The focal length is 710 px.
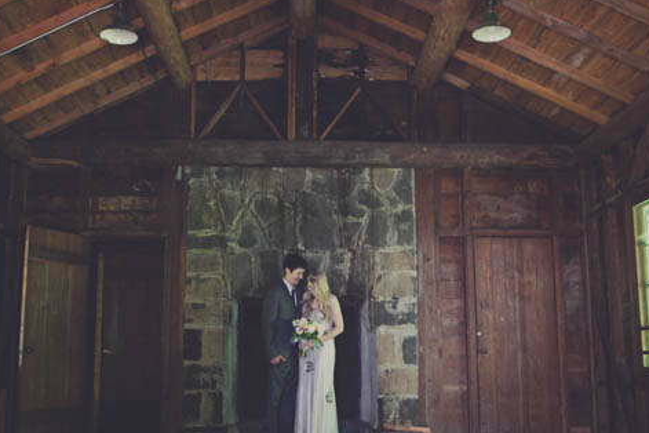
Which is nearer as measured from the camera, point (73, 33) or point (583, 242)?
point (73, 33)

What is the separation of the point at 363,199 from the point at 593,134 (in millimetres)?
2653

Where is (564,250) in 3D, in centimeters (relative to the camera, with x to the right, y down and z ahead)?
(286, 41, 855)

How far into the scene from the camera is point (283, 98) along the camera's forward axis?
864cm

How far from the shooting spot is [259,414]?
8.11 metres

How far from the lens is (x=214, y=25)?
7.80 m

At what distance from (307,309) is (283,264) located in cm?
82

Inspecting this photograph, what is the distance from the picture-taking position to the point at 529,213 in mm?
8561

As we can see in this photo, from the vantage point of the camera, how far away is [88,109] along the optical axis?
8.29 metres

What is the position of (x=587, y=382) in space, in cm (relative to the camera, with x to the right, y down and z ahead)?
(304, 192, 824)

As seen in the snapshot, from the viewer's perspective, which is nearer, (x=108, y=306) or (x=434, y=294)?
(x=434, y=294)

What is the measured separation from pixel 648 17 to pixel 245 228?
4572 millimetres

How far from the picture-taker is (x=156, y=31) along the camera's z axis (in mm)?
7115

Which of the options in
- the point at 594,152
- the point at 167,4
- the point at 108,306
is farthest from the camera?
the point at 108,306

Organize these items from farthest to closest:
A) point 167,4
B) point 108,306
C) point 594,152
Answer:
point 108,306 > point 594,152 > point 167,4

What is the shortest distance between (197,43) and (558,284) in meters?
5.09

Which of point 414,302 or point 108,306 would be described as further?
point 108,306

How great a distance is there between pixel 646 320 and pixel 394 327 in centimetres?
260

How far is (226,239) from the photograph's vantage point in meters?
8.14

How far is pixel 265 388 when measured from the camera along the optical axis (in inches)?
325

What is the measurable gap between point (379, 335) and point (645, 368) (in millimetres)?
2738

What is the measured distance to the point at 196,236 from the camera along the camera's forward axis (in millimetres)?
8145

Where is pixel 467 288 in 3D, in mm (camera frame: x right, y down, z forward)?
(1674, 847, 8325)
